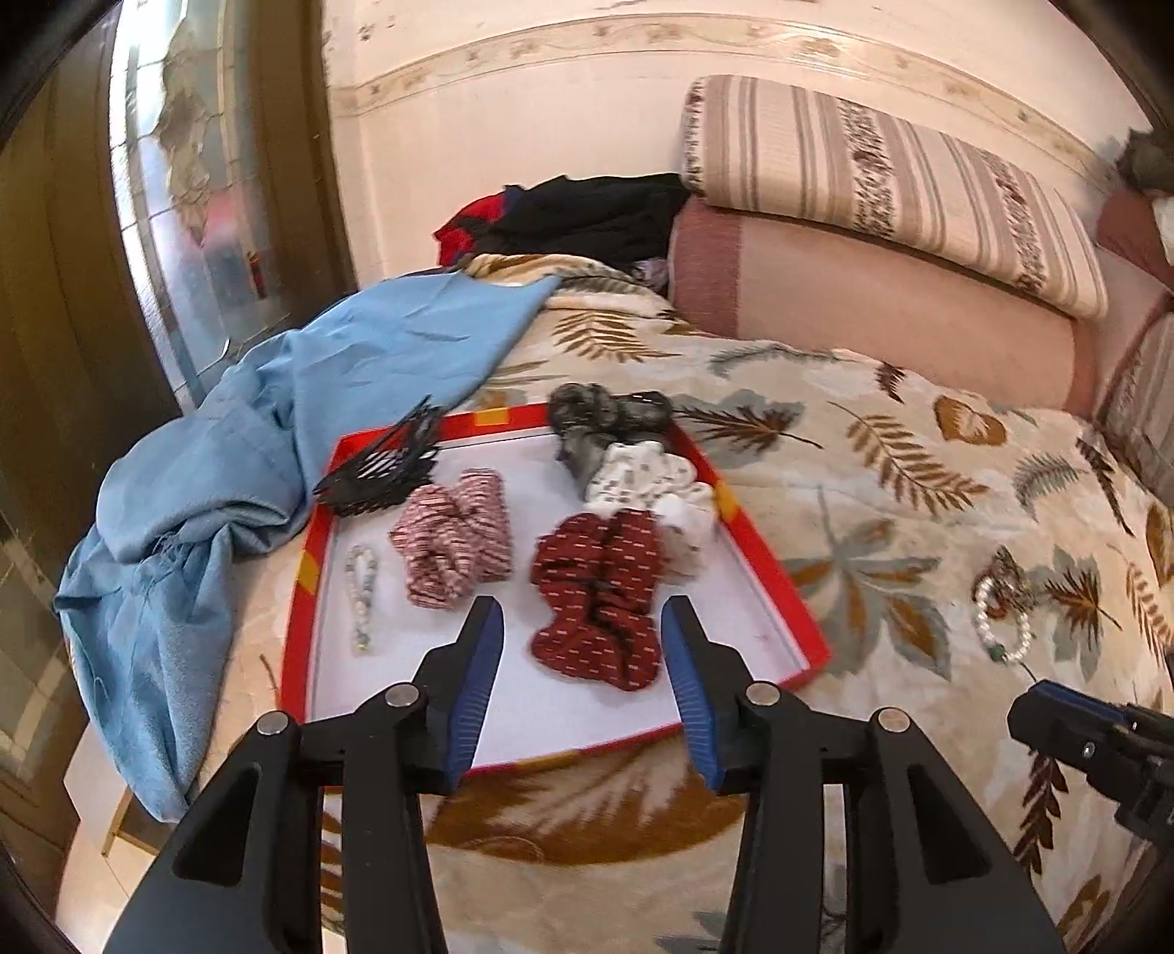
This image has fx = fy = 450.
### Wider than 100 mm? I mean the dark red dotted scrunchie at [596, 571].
No

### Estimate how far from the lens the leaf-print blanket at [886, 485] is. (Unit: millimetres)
Roughly 318 mm

